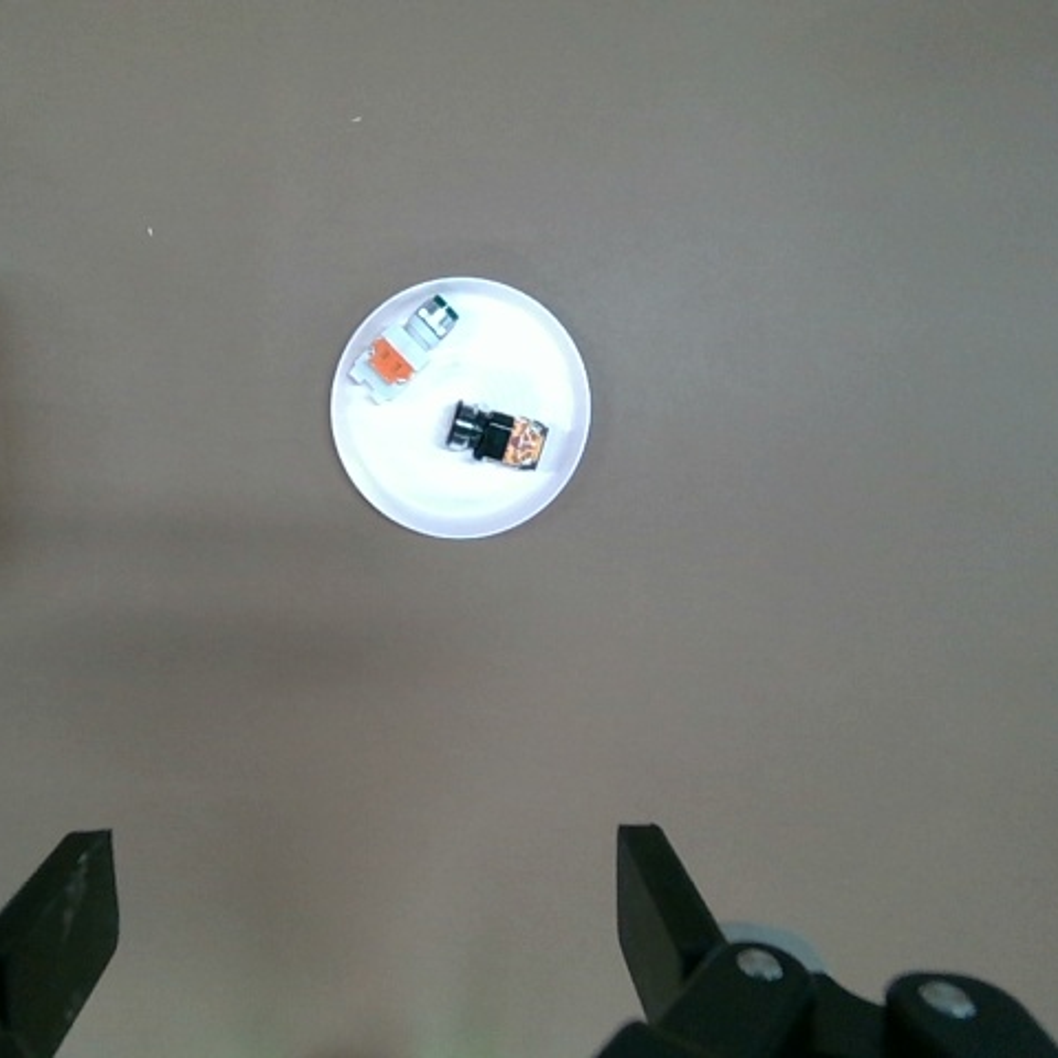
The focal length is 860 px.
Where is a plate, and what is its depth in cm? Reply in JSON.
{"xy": [512, 362], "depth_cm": 61.6}
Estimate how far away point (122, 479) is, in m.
0.640
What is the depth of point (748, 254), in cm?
60.5
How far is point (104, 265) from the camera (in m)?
0.618
